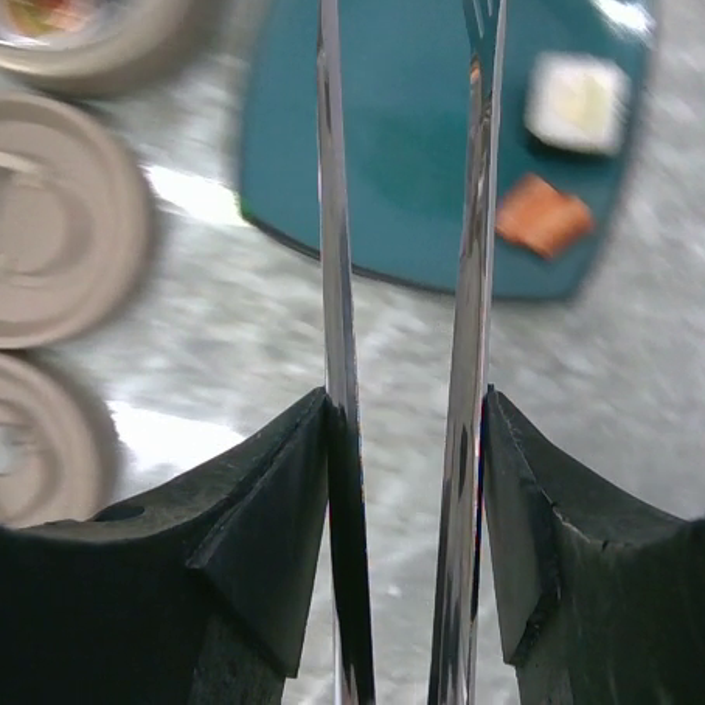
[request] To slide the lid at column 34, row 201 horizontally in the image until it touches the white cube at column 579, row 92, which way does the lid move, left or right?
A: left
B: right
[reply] B
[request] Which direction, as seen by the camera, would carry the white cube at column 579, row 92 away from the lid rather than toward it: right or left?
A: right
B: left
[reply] A
